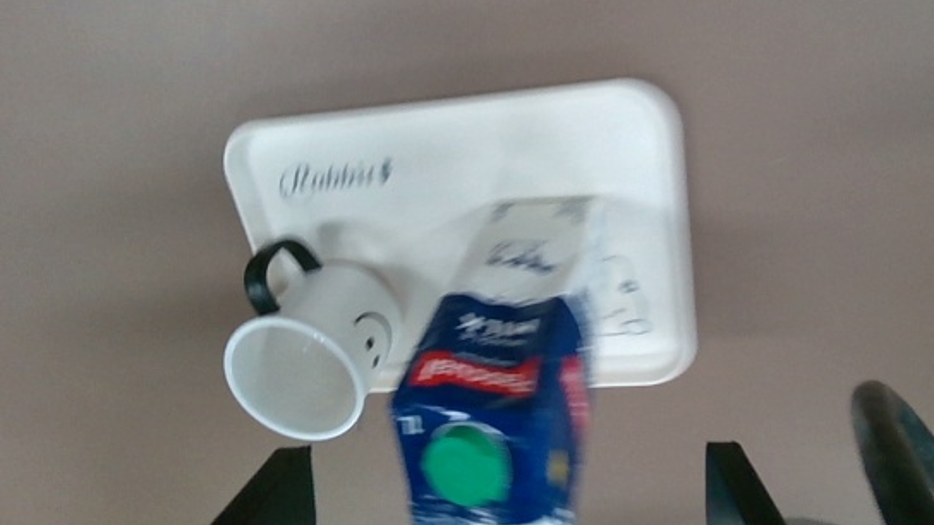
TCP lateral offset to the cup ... 16.8 centimeters left.
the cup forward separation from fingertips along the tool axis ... 30.9 centimeters.
